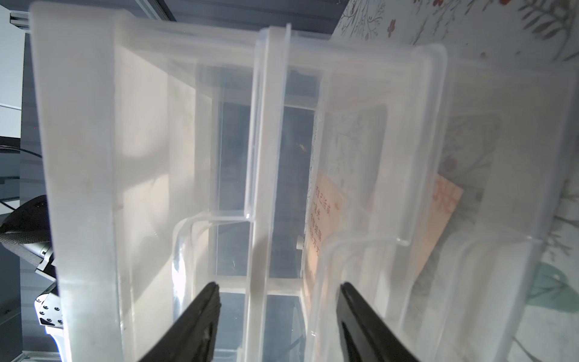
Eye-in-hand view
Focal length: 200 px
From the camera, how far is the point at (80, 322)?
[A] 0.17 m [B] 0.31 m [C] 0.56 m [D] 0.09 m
D
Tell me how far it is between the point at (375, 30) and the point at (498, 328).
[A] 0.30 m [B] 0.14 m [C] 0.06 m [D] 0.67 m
A
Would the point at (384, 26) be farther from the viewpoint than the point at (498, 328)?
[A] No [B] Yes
B
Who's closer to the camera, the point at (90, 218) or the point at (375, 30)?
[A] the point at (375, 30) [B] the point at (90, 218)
B
